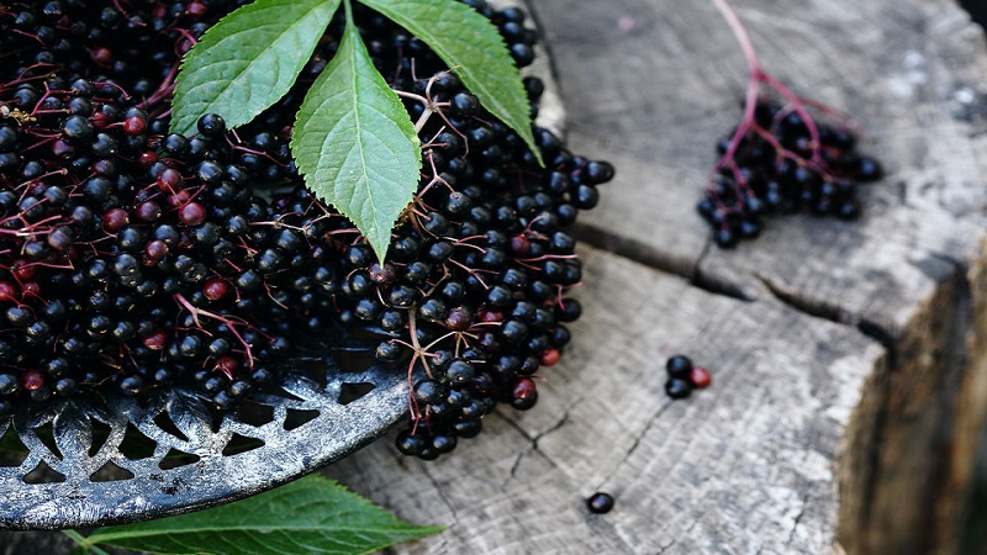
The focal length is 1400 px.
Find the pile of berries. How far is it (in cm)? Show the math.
Position in the image: (784, 172)
Endpoints: (698, 204), (855, 146)
Size in the image = √((855 - 698)² + (204 - 146)²) = 167 px
Actual size ≈ 4.2 cm
Depth = focal length · actual size / size in the image = 1400 · 4.2 / 167 = 35.2 cm
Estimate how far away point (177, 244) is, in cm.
27.1
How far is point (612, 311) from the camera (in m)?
0.337
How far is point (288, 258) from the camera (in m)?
0.280
